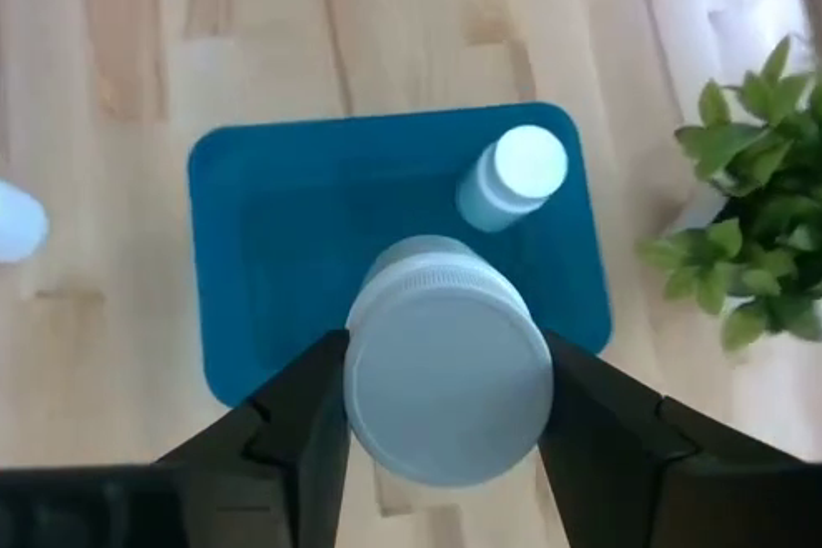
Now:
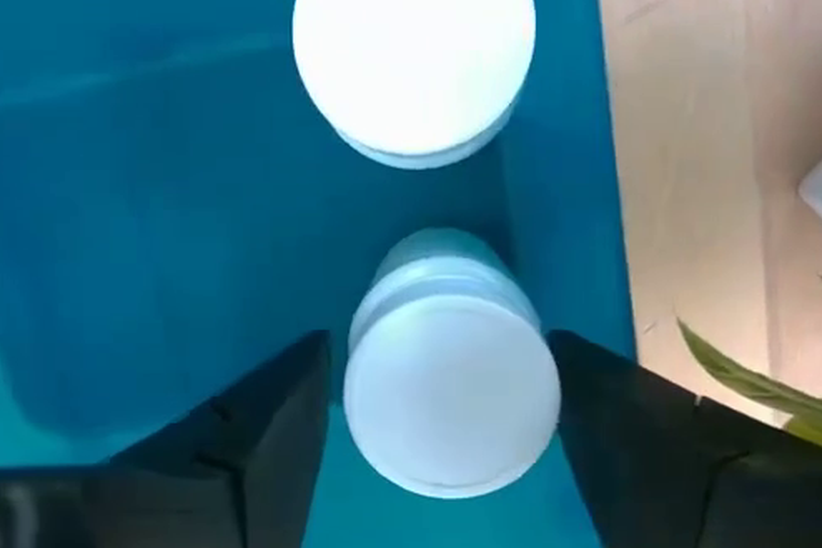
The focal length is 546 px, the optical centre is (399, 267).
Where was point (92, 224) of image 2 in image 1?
[322, 251]
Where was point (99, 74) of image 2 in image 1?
[339, 178]
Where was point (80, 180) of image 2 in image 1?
[319, 228]
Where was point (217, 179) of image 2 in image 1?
[392, 232]
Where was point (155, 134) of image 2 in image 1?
[363, 208]
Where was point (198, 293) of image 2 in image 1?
hidden
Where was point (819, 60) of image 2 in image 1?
[655, 201]
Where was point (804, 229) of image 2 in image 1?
[660, 271]
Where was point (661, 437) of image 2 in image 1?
on the gripper
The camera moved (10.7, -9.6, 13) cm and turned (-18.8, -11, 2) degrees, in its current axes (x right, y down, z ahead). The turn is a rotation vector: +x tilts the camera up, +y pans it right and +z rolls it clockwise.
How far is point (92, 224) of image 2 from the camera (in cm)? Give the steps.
Same point in image 1: (322, 251)
Lens distortion: small
Corrected for the turn = (322, 251) rotated by (18.8, 11, -2) degrees = (423, 65)
Parallax in x = 423 - 92 = 331 px
Pixels from centre = 423 - 399 = 24 px
Depth = (focal length × move right - pixels from centre × move ahead) / parallax = (546 × 10.7 - 24 × 13) / 331 = (5842.2 - 312) / 331 = 5530.2 / 331 = 16.7 cm
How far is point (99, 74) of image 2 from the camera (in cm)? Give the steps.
Same point in image 1: (339, 178)
Lens distortion: small
Corrected for the turn = (339, 178) rotated by (18.8, 11, -2) degrees = (437, -23)
Parallax in x = 437 - 99 = 338 px
Pixels from centre = 437 - 399 = 38 px
Depth = (focal length × move right - pixels from centre × move ahead) / parallax = (546 × 10.7 - 38 × 13) / 338 = (5842.2 - 494) / 338 = 5348.2 / 338 = 15.8 cm
